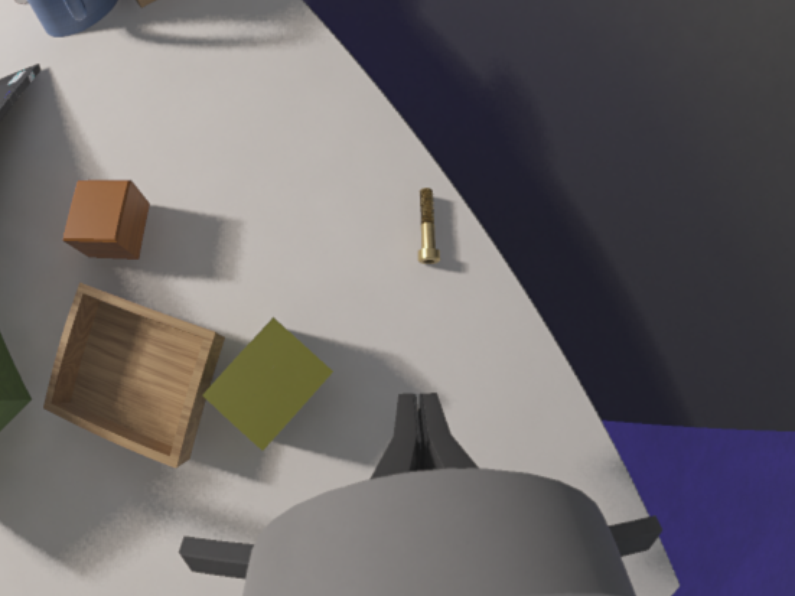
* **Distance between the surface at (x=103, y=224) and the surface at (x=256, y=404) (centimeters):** 11.6
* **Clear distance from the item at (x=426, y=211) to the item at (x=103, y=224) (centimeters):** 15.2
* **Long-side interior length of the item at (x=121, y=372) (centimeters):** 7.0
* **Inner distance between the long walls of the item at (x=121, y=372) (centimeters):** 5.8
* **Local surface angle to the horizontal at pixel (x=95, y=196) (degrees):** 0
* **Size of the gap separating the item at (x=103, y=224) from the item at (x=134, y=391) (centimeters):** 1.9
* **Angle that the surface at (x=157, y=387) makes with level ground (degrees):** 0
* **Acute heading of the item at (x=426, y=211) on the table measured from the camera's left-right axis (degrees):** 89
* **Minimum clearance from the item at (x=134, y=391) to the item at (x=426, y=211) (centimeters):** 10.9
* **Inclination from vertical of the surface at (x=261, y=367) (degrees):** 90
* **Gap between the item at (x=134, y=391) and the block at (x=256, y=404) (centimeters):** 0.5
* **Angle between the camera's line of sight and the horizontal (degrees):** 74
